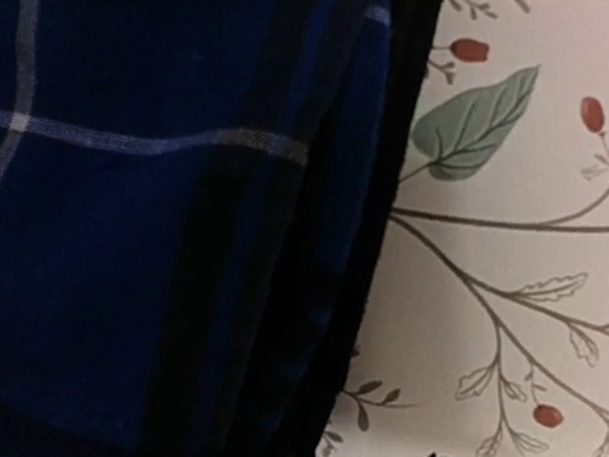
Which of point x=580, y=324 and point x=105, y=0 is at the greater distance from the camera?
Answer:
point x=580, y=324
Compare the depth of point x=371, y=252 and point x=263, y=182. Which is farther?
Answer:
point x=371, y=252
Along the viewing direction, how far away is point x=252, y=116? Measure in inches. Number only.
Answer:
2.8
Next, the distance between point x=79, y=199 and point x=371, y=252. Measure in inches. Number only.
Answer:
2.5
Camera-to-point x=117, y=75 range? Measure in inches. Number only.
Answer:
2.7
